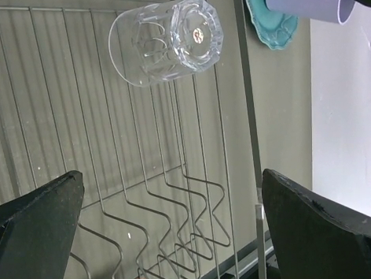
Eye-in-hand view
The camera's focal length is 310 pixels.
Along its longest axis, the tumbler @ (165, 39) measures 118 millimetres.
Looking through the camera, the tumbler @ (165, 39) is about 264 millimetres away.
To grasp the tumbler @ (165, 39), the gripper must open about 72 millimetres.
